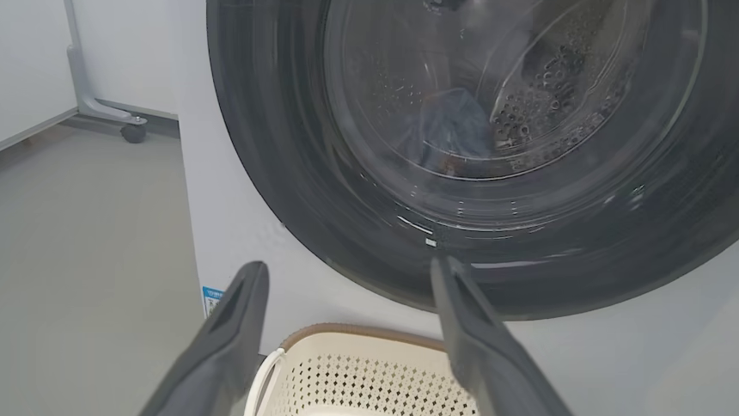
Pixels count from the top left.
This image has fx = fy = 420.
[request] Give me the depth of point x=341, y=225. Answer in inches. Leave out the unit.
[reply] 17.4
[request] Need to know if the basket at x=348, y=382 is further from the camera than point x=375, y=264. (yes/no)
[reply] Yes.
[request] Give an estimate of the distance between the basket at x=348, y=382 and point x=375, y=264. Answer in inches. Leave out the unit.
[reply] 7.8
